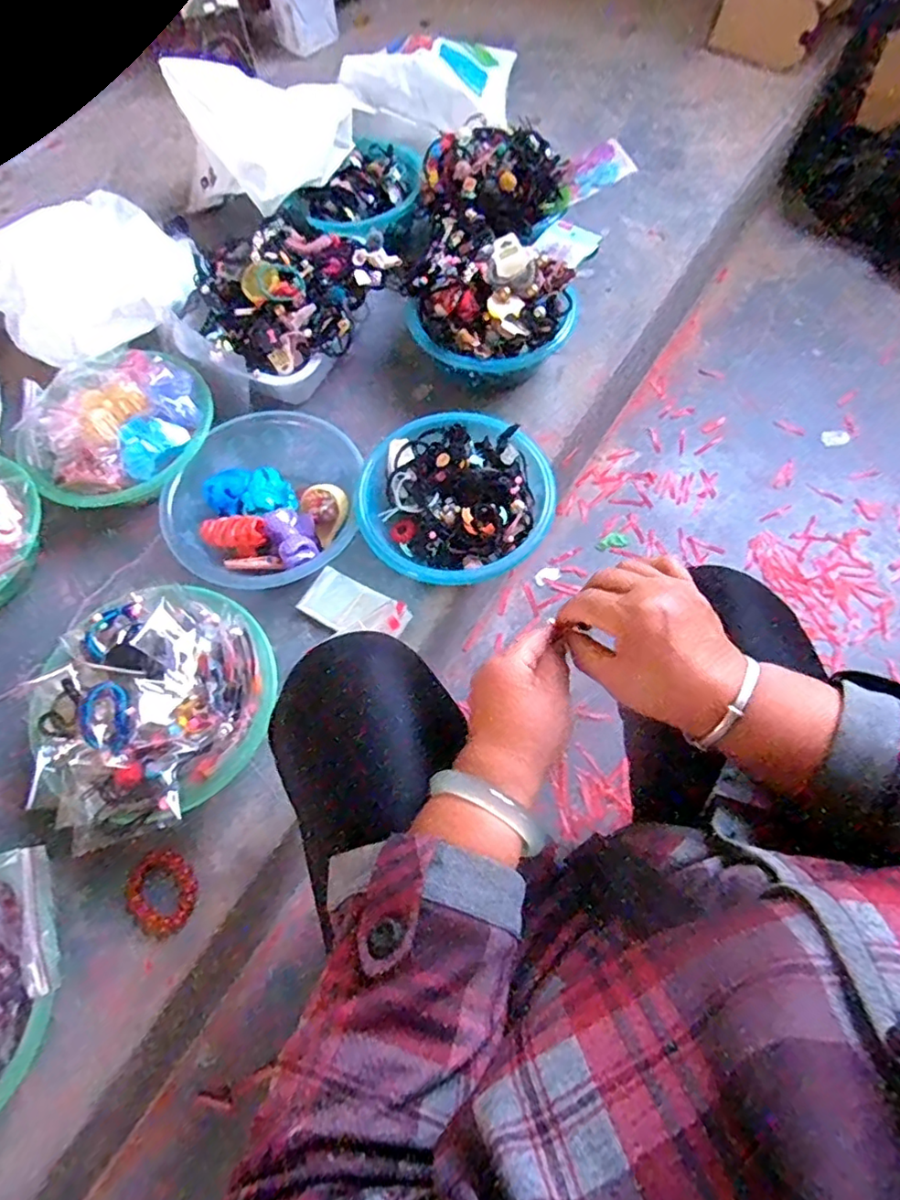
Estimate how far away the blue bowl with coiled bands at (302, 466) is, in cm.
73.2
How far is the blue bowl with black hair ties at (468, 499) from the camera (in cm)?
72.0
